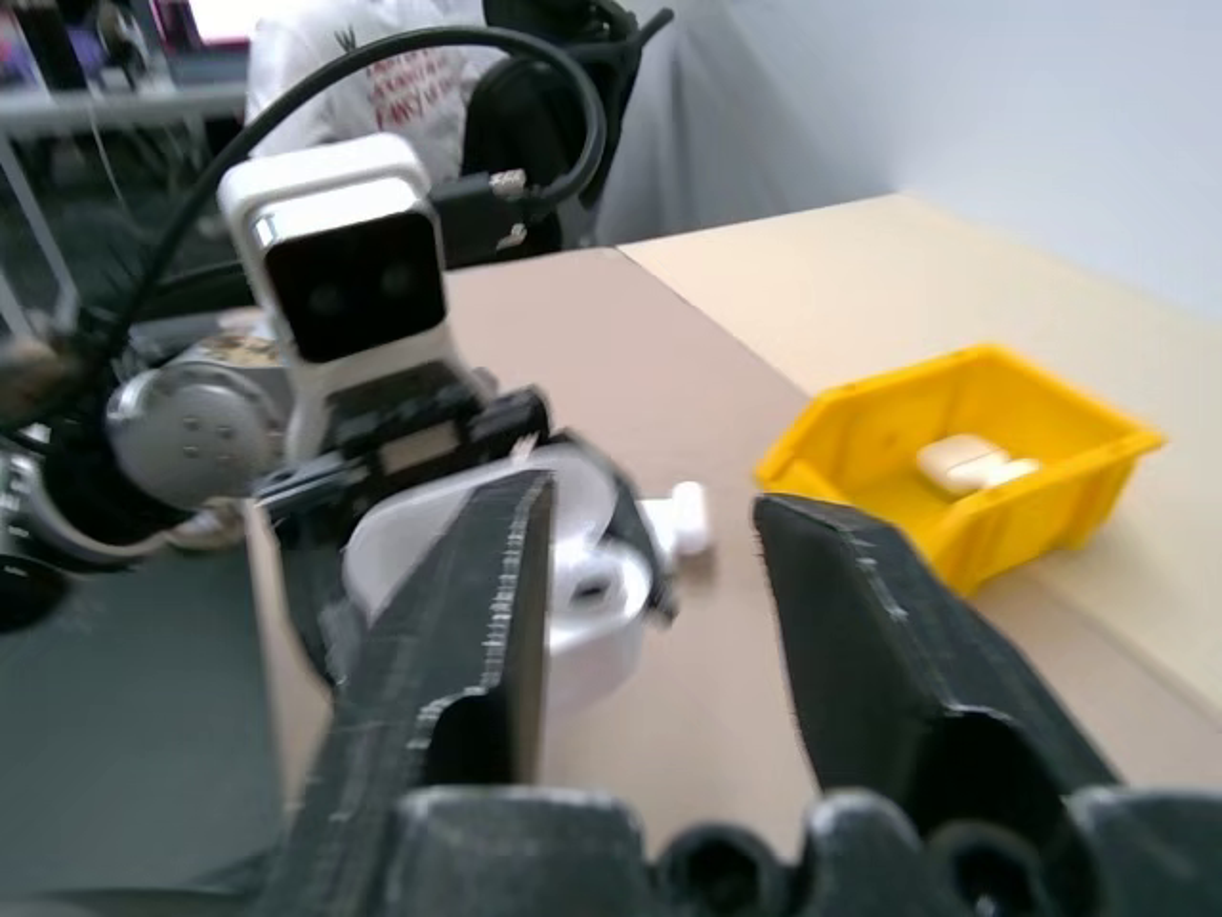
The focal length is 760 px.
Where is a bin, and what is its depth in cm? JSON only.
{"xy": [850, 449], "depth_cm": 43.7}
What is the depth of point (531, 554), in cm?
7.7
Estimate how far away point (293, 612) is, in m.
0.159
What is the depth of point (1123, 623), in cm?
37.5
